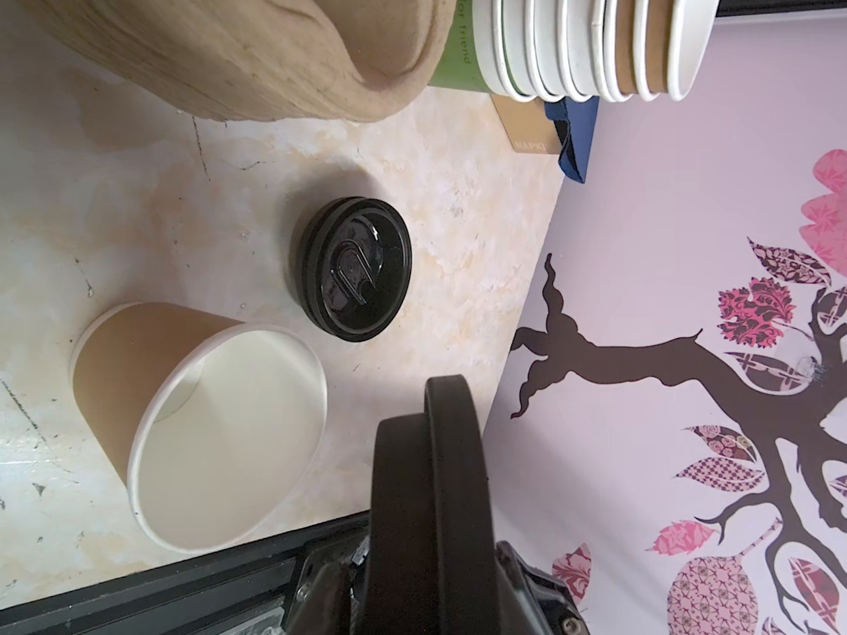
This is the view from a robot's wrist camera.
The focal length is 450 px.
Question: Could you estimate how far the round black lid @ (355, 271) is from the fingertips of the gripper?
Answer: 241 mm.

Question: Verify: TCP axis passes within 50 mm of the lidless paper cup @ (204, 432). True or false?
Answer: False.

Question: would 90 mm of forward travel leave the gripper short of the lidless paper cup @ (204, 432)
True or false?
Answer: True.

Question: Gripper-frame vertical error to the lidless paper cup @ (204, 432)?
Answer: Down 59 mm.

